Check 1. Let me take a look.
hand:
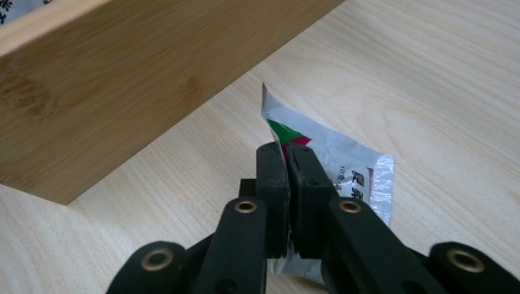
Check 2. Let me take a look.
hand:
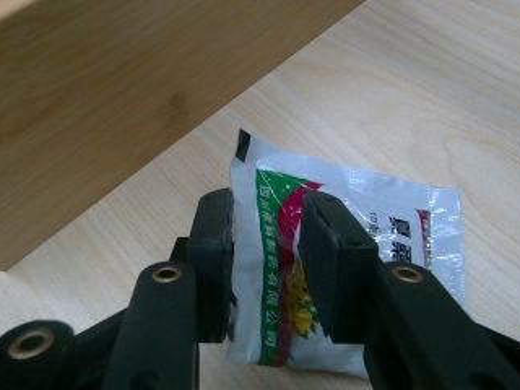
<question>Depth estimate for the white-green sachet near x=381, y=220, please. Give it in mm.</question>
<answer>105 millimetres.</answer>
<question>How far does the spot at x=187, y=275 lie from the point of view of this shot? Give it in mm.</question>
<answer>68 millimetres.</answer>
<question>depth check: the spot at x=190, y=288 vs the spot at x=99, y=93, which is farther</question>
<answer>The spot at x=99, y=93.</answer>
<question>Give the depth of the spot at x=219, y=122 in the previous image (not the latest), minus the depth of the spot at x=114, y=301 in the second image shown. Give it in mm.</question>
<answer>33 millimetres.</answer>
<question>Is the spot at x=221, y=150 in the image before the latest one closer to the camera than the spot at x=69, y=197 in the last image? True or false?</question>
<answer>False.</answer>
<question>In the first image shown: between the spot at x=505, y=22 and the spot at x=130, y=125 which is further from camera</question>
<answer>The spot at x=505, y=22.</answer>
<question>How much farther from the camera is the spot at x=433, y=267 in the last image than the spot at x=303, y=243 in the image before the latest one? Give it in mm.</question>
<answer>38 millimetres.</answer>
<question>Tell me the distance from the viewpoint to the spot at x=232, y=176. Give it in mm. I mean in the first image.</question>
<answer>134 millimetres.</answer>
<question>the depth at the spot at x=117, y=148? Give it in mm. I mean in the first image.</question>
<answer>130 millimetres.</answer>
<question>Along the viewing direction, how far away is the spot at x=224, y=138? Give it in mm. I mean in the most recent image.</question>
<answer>145 millimetres.</answer>
